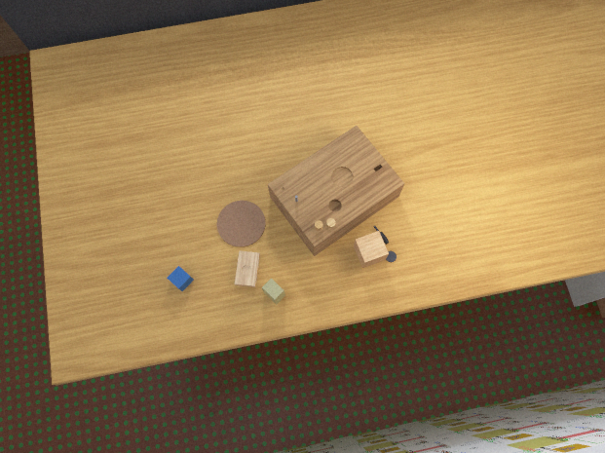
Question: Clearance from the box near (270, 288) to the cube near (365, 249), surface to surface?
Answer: 16 cm

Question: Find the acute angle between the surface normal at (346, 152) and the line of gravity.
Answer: 0°

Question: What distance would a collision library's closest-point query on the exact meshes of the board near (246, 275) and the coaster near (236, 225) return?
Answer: 1 cm

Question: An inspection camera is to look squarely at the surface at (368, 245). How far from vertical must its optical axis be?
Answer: 0°

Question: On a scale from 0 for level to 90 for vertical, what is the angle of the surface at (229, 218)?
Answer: 0°

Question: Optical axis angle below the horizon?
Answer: 73°

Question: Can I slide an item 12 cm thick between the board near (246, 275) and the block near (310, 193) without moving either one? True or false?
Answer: false

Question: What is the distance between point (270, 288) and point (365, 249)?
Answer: 19 cm

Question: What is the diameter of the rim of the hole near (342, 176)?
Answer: 4 cm

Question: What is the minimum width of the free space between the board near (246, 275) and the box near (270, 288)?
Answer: 2 cm

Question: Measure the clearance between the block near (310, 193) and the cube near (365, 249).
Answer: 3 cm

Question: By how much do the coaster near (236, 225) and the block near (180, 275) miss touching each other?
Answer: 10 cm

